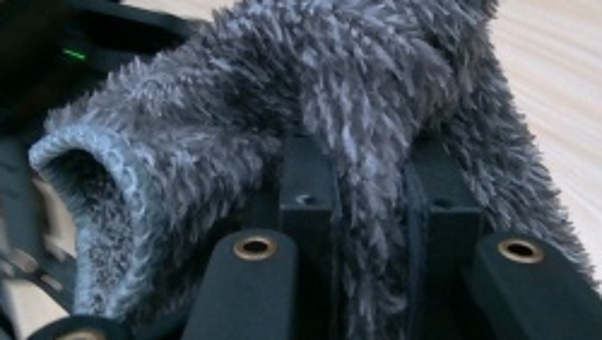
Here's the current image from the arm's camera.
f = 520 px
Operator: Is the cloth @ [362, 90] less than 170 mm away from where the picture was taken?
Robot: yep
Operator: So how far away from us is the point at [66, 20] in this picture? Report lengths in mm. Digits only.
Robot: 193
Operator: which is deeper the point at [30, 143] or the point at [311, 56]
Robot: point at [30, 143]
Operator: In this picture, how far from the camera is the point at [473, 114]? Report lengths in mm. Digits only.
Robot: 96
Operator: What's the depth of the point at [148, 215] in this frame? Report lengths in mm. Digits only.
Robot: 82
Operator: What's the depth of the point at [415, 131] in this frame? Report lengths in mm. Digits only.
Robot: 87
